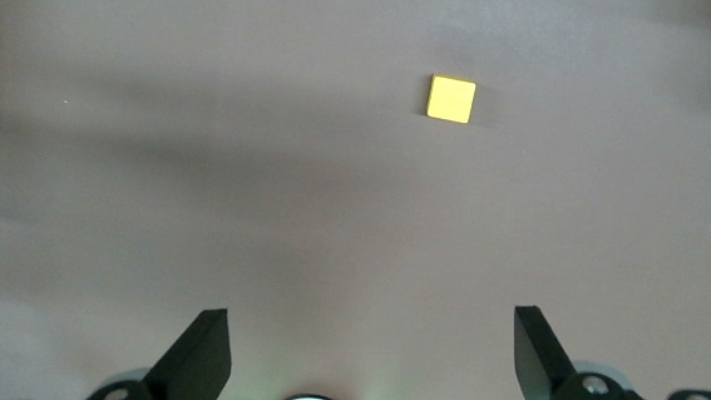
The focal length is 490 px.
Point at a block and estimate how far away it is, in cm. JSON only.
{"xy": [450, 99], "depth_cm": 58.0}
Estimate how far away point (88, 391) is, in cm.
74.2
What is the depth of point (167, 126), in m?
0.646
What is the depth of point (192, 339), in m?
0.129
